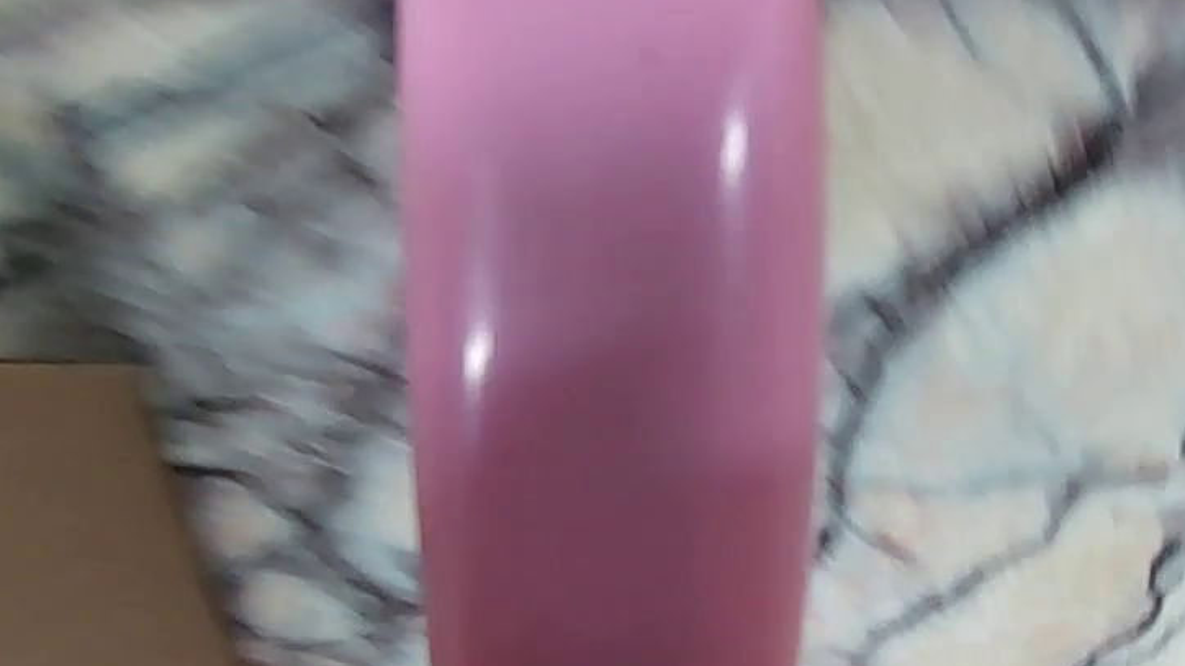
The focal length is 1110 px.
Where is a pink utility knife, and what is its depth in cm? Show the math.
Position in the image: (608, 7)
Endpoints: (404, 230), (820, 222)
Size in pixels = √((820 - 404)² + (230 - 222)²) = 416 px
Physical size ≈ 2.4 cm
Distance from the camera = focal length · physical size / size in pixels = 1110 · 2.4 / 416 = 6.4 cm
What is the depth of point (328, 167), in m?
0.280
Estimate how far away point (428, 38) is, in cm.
6.2
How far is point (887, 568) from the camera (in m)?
0.244
